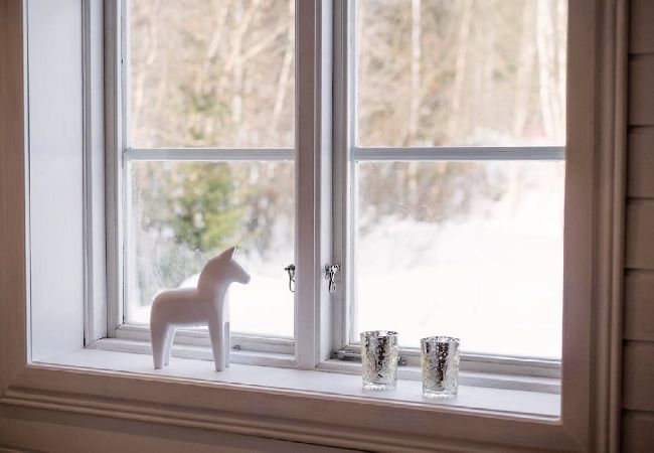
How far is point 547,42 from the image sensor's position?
1.61m

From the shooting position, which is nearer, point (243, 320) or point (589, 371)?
point (589, 371)

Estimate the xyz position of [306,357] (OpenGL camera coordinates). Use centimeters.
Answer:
(-4, -28, -176)

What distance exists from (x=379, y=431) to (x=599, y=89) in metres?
0.70

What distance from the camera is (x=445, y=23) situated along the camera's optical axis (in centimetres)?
168

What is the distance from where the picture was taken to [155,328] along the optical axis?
5.75 ft

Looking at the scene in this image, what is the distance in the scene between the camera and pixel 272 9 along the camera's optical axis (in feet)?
6.03

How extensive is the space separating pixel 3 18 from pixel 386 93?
84 centimetres

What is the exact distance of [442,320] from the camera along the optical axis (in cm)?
172

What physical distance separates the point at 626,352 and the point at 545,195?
39 centimetres

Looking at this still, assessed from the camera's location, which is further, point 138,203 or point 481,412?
point 138,203

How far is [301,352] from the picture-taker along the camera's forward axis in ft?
5.80

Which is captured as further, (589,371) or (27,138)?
(27,138)

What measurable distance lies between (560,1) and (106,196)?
1117 mm

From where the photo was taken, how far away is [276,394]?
1.60m

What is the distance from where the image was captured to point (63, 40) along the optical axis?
6.23 feet

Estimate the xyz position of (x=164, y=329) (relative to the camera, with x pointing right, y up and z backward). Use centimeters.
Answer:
(-34, -22, -176)

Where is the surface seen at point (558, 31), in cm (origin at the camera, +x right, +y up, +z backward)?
(44, 37, -160)

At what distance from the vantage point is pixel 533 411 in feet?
4.72

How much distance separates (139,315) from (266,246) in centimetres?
39

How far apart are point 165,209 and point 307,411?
647 mm
